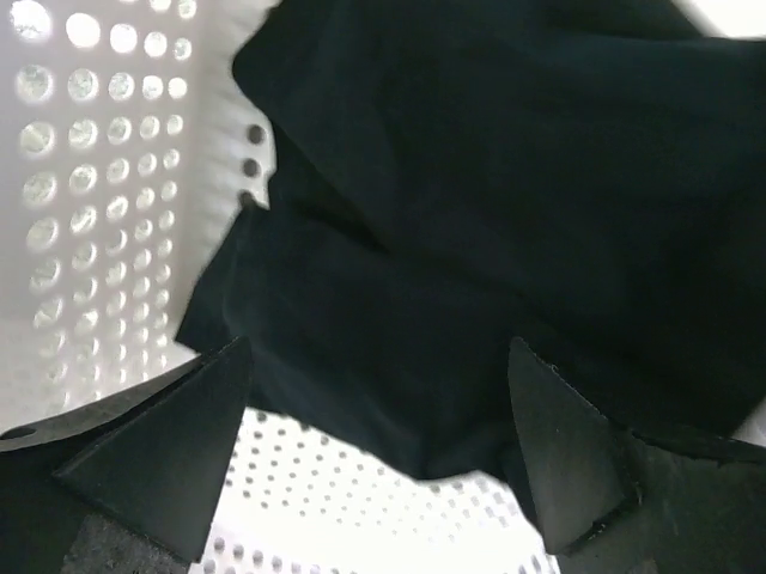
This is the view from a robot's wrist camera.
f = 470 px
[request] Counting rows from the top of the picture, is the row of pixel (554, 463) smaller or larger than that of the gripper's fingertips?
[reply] The row number is larger for pixel (554, 463).
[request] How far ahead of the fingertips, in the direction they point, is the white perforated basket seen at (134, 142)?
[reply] About 29 mm.
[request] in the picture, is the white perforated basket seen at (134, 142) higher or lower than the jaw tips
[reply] In the picture, the white perforated basket seen at (134, 142) appears higher than the jaw tips.
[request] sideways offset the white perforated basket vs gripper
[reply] Around 65 mm left.
